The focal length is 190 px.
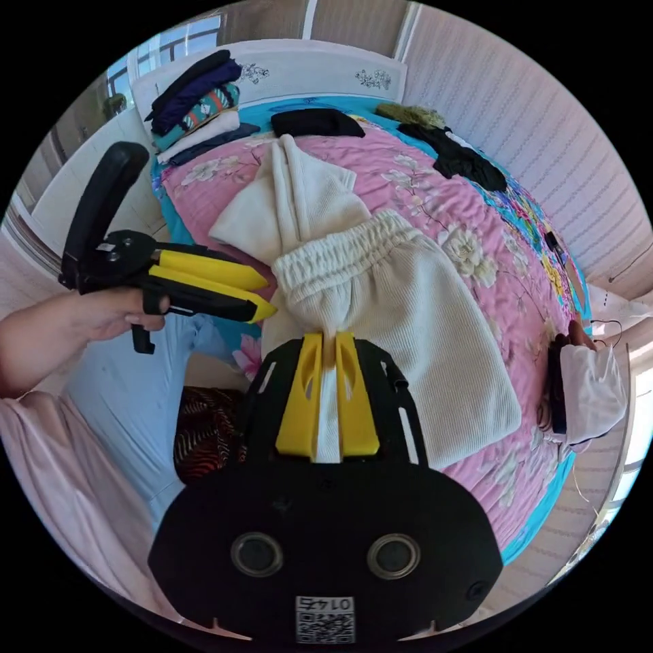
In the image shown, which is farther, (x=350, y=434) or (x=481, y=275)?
(x=481, y=275)

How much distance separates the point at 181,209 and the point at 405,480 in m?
0.573

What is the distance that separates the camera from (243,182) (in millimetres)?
341

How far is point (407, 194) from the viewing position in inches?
15.53

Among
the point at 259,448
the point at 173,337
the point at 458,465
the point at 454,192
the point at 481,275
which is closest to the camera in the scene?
the point at 259,448

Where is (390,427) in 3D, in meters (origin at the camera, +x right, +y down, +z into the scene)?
(0.025, 0.035, 0.064)

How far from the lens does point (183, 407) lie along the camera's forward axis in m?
0.341

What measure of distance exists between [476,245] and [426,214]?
0.154 m

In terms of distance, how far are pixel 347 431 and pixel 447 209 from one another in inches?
23.36

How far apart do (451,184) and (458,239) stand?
27.9 cm

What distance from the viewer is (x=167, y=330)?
274 mm

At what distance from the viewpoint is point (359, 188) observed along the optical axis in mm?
371

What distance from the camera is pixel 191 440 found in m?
0.289

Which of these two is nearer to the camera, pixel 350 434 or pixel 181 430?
pixel 350 434

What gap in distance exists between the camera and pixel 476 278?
0.335m

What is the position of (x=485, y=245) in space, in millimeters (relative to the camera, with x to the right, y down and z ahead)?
(428, -236, 371)

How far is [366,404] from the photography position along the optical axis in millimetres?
74

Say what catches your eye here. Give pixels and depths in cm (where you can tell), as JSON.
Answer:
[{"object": "elastic waistband", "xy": [339, 252]}, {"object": "pink floral bedspread", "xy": [434, 197], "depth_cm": 40.3}, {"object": "beige long pants", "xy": [401, 306]}]
